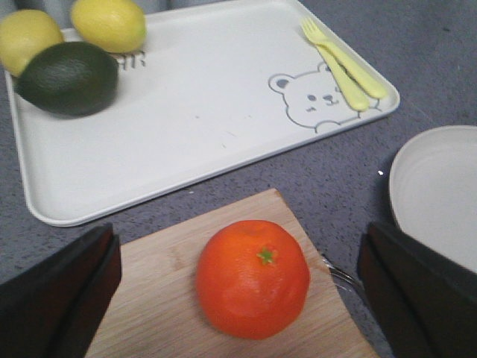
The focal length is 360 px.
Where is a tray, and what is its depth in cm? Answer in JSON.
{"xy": [204, 107], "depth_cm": 38.4}
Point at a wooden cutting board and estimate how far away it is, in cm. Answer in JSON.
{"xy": [154, 320], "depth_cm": 23.9}
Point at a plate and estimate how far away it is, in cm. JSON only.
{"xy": [433, 177], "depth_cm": 35.0}
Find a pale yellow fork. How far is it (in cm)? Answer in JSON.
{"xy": [314, 33], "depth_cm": 47.1}
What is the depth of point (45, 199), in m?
0.299
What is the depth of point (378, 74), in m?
0.424
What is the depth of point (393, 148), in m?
0.375
